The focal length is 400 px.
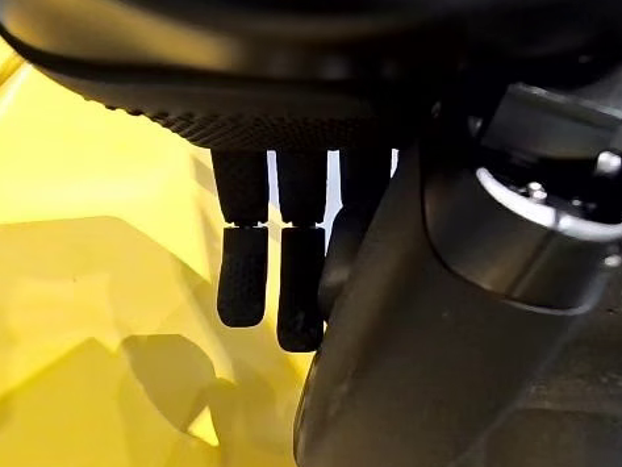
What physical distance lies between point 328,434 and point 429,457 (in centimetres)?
1.8

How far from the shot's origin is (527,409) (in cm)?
7.6

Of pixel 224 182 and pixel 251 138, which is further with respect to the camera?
pixel 224 182

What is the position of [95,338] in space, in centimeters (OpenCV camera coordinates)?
(-7.8, 3.8, 15.1)

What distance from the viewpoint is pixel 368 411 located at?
0.066 metres

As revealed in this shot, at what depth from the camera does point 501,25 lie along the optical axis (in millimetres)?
44

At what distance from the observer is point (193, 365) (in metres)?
0.163

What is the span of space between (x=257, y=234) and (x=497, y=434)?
86 mm

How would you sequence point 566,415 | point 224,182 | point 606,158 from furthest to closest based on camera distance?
point 224,182, point 566,415, point 606,158

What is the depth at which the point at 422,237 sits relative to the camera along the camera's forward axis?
49mm

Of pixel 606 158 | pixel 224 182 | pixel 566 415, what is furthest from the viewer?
pixel 224 182

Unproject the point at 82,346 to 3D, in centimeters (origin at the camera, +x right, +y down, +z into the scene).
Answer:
(-8.1, 4.0, 14.7)

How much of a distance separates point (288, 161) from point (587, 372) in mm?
88

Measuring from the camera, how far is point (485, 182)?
0.043 metres

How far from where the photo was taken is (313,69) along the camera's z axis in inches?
2.04

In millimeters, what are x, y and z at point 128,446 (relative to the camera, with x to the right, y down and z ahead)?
(-61, 71, 138)

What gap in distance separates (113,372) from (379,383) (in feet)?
0.398

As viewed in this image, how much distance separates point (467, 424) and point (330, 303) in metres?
0.037

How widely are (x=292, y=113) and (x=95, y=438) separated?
0.129 m

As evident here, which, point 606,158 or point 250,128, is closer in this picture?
point 606,158

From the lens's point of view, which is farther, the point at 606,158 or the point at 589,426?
the point at 589,426

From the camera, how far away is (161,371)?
0.156 metres

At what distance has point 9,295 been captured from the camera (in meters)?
0.143
